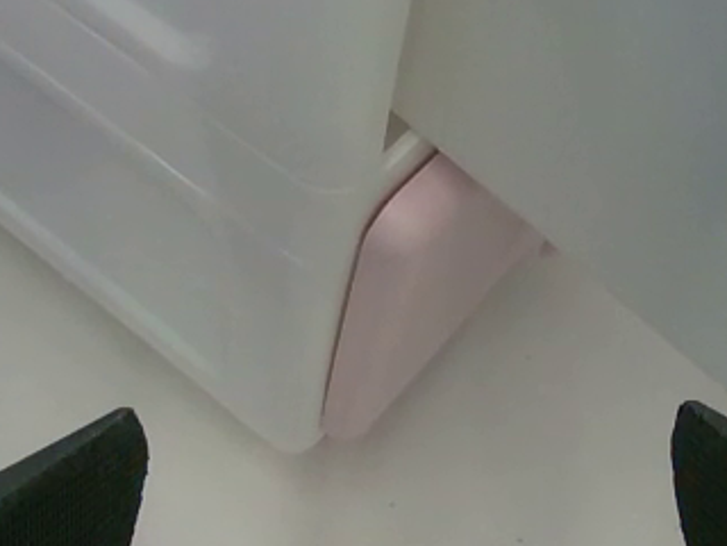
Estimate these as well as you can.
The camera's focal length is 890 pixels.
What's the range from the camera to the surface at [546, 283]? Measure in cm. Approx. 61.8 centimeters.
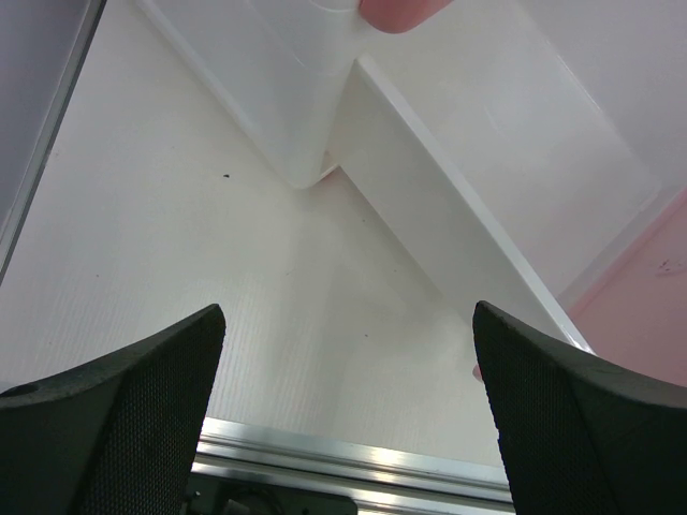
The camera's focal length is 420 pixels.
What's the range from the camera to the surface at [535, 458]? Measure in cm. Approx. 9.3 centimeters.
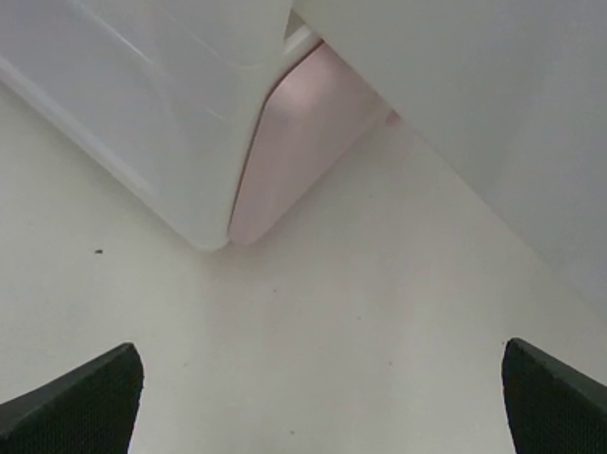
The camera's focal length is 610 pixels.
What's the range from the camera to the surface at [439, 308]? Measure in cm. Approx. 55.7 centimeters.
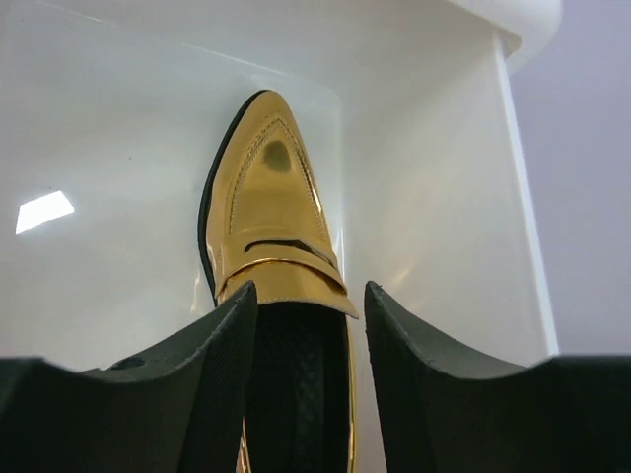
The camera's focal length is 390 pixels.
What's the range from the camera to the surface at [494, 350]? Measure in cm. Approx. 20.0 centimeters.
